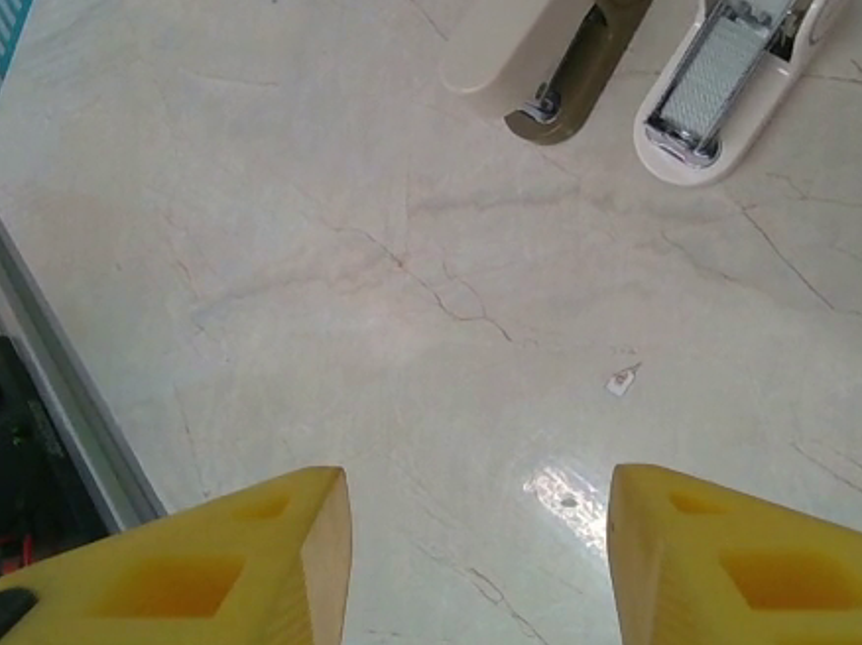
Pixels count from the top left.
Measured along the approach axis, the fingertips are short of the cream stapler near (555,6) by 12.9 cm.
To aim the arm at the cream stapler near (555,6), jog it 2.1 cm right and 3.4 cm up.
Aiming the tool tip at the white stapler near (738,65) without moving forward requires 6.1 cm right and 2.5 cm up.
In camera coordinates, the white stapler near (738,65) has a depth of 17.7 cm.
